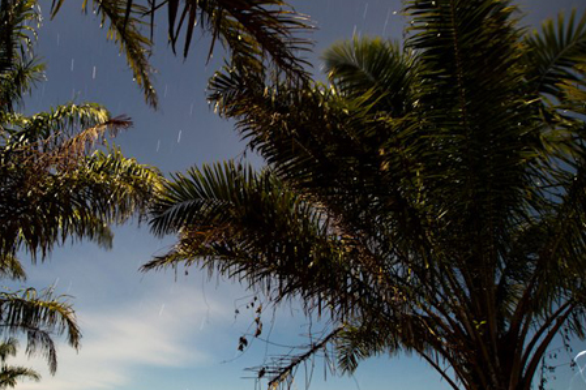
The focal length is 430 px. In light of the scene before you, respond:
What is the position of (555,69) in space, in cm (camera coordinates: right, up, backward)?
(319, 151, -638)

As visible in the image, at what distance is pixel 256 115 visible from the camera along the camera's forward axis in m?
4.89

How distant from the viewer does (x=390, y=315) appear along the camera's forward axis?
4.81 m

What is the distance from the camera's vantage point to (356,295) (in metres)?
4.79

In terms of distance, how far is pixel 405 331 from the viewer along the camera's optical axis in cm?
477

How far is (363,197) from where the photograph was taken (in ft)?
16.0

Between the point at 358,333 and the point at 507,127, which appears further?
the point at 358,333

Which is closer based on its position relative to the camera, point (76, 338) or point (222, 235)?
point (222, 235)

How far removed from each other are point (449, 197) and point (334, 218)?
46.9 inches

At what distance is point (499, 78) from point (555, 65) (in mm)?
2269

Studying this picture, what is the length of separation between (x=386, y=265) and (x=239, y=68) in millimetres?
2979

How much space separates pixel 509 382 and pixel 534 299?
97 cm

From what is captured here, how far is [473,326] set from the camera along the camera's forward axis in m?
5.20

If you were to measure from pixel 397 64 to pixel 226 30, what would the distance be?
433 centimetres

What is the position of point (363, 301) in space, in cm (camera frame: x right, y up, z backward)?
(72, -116, -477)

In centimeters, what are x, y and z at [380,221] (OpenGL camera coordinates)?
(91, -31, -503)

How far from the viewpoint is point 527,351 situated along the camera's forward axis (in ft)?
17.8

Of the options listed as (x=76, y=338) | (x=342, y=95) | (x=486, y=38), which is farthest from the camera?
(x=76, y=338)

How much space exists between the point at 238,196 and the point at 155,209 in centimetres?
132

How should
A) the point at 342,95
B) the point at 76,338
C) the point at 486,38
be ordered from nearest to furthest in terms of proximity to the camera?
1. the point at 486,38
2. the point at 342,95
3. the point at 76,338

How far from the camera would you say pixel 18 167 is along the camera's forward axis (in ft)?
17.0

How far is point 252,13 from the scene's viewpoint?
7.77 ft

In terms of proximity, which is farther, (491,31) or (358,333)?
(358,333)
